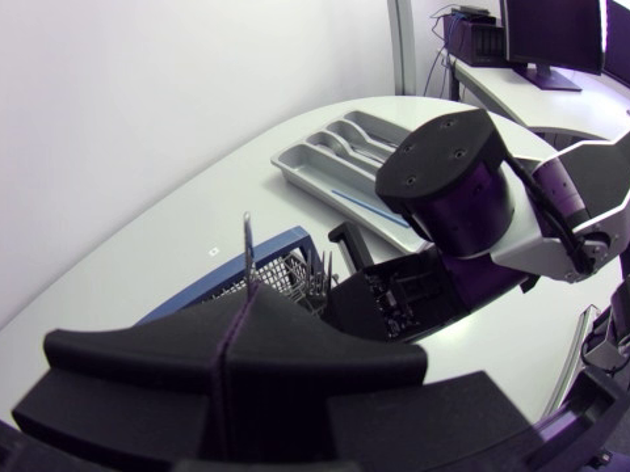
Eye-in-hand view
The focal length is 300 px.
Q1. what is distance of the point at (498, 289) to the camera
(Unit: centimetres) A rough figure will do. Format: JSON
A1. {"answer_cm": 15}

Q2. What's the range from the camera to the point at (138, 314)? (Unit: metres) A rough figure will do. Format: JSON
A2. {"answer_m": 0.46}

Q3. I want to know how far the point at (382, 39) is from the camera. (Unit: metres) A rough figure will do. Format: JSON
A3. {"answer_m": 1.02}

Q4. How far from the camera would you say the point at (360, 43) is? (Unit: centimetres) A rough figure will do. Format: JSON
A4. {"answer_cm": 94}

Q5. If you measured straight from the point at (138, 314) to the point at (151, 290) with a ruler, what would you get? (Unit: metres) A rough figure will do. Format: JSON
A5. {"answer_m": 0.05}

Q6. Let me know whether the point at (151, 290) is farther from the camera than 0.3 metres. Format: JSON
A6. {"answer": true}

